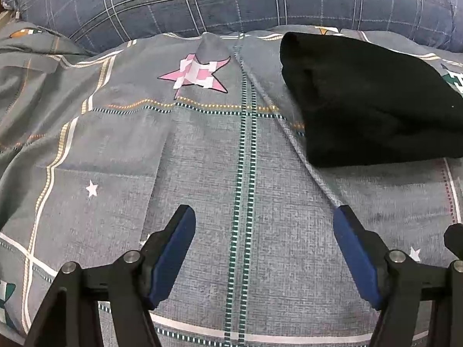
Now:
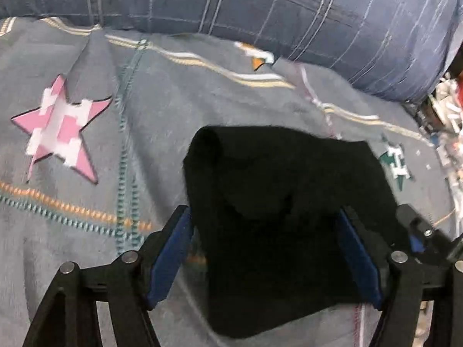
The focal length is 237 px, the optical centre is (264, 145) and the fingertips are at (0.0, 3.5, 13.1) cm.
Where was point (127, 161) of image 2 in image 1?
[246, 81]
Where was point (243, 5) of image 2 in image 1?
out of view
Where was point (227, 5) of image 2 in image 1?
[290, 1]
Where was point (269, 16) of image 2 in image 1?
[322, 0]
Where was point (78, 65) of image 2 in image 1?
[200, 49]
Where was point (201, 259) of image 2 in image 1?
[301, 126]
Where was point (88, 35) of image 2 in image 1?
[200, 37]
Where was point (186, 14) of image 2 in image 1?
[265, 14]
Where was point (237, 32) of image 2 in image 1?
[306, 18]
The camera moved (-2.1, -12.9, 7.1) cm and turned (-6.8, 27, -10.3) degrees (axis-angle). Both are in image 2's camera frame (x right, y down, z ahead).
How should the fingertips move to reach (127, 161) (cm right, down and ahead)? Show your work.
Match in image 1: (246, 81)
Lens distortion: large, but it has little effect on this depth
Without the rotation = (246, 81) rotated by (6.8, -27, 10.3) degrees = (135, 22)
Shift in y = 22 - 161 = -139 px
Pixels from centre = 22 - 145 = -123 px
Depth = (focal length * move down - pixels from centre * move ahead) / shift = (237 * (-12.9) - (-123) * 7.1) / (-139) = (-3057.3 - (-873.3)) / (-139) = -2184 / (-139) = 15.7 cm
Right of the camera ~ -10.3 cm
Down from the camera ~ 1.2 cm
Offset = (right, down, depth) - fingertips = (-10.3, 1.2, 15.7) - (0.0, 3.5, 13.1) = (-10.3, -2.3, 2.6) cm
Between the fingers? no
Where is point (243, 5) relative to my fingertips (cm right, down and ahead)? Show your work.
Match in image 1: out of view, so can't triangulate
Depth ~ 26.6 cm
Right of the camera ~ -2.6 cm
Down from the camera ~ -18.0 cm
Offset = (right, down, depth) - fingertips = (-2.6, -18.0, 26.6) - (0.0, 3.5, 13.1) = (-2.6, -21.5, 13.5) cm
Between the fingers? no
